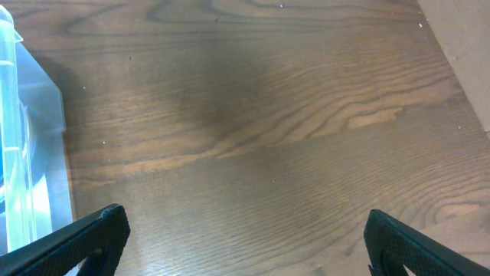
**left or right to line up w/ the container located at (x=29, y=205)?**
Left

**Quick check: fingertips to the container, along the approach axis, how far?**
0.083 m

